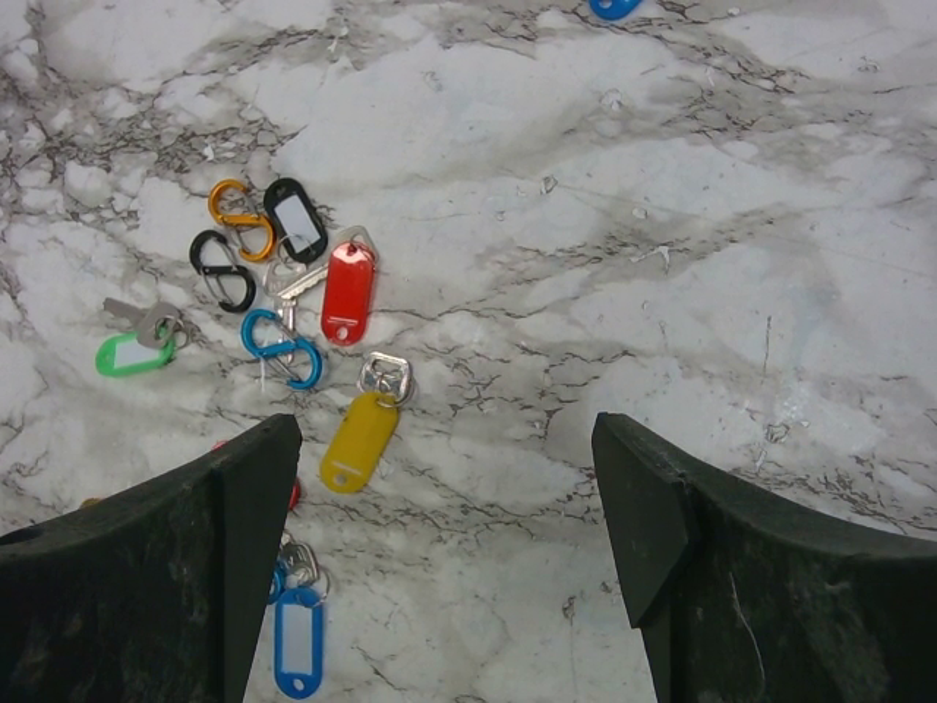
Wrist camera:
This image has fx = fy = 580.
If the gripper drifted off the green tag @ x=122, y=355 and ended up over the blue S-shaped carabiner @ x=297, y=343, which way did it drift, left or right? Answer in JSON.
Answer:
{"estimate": "right"}
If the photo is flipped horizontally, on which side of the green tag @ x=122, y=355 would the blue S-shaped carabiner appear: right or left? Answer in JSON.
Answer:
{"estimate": "left"}
